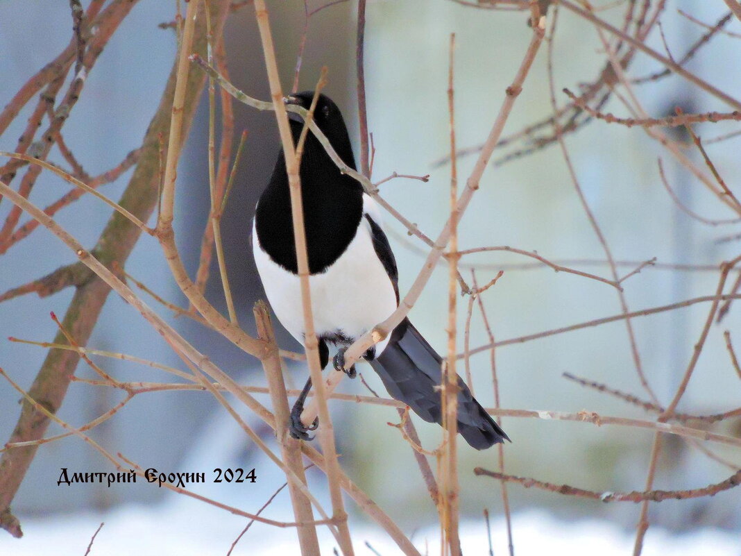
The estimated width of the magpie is 4.0 inches.
